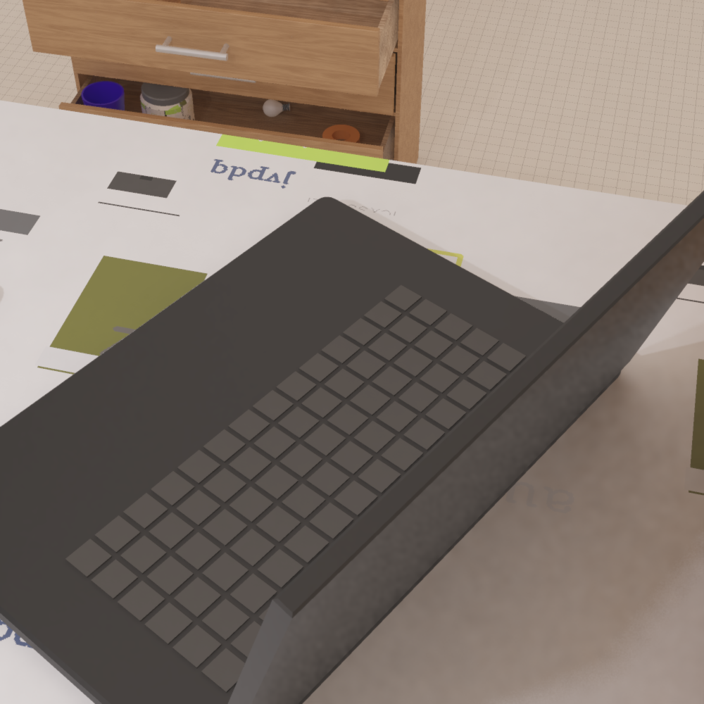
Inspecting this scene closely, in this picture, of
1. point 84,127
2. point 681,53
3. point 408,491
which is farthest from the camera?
point 681,53

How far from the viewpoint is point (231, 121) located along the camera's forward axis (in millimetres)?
2222

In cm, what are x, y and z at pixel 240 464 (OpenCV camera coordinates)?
(-5.9, 5.9, 64.8)

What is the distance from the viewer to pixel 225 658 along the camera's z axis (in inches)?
22.37

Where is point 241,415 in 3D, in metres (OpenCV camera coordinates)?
(-0.061, 0.035, 0.673)

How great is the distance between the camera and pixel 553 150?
93.78 inches

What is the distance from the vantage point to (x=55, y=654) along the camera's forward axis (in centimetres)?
57.1

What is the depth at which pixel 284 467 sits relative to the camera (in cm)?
64.8

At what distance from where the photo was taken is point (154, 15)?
1841mm

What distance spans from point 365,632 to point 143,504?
0.136m

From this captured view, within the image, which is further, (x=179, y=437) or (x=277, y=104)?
(x=277, y=104)

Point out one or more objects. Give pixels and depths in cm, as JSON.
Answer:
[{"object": "laptop", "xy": [290, 453], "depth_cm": 65.4}]

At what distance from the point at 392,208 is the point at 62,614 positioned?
14.18 inches

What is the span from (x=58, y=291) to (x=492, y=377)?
0.899 ft

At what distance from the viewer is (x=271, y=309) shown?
733mm

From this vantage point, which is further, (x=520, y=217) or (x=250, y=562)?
(x=520, y=217)

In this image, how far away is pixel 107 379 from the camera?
0.692 m

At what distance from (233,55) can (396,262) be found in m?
1.183
